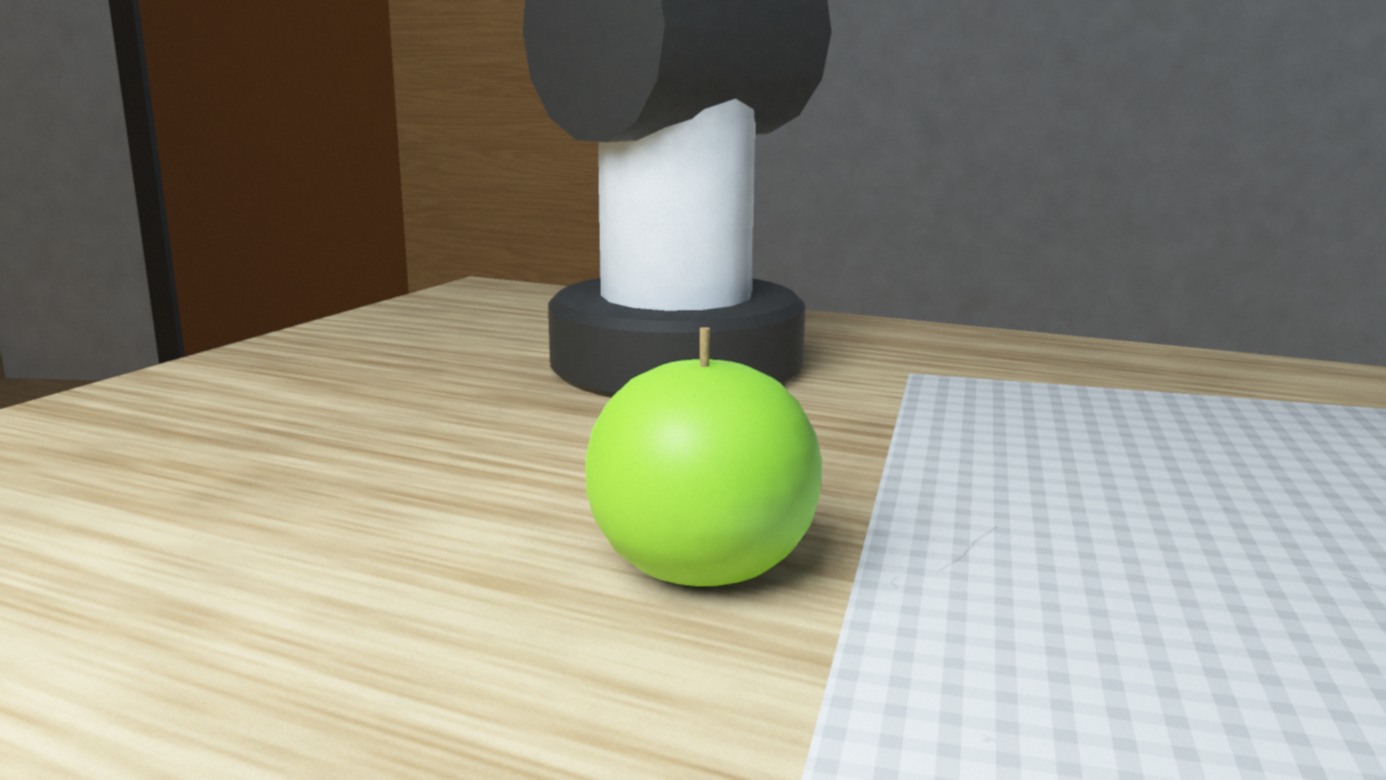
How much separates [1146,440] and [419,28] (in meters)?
1.36

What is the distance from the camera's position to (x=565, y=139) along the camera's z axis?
1.48 m

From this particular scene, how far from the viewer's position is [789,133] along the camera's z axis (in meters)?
2.56

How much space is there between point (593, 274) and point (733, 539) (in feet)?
4.17

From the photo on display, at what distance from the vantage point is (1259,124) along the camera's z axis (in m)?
2.47

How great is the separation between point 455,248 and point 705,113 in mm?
1216

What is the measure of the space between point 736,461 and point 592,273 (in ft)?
4.18

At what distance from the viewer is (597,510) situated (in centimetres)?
27.9

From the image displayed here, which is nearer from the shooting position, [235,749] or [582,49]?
[235,749]

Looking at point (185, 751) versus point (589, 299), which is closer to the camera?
point (185, 751)

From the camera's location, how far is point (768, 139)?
256.7 centimetres

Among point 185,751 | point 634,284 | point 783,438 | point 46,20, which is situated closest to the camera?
point 185,751

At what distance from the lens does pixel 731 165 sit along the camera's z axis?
1.479 ft

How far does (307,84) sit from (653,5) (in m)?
1.47

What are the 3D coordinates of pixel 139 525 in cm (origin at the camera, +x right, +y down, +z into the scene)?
(-16.8, 4.1, 32.8)

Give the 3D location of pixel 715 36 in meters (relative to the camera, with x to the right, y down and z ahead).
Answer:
(0.009, -0.136, 0.416)

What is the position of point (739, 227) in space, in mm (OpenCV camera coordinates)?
(20, -70, 463)

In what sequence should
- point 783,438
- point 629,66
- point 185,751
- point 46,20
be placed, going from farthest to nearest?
point 46,20
point 629,66
point 783,438
point 185,751

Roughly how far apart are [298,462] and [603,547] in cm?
13.2

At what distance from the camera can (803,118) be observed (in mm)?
2547

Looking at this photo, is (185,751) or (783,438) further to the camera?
(783,438)

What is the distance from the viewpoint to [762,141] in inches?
101.14

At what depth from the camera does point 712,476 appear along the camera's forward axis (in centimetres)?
26.1
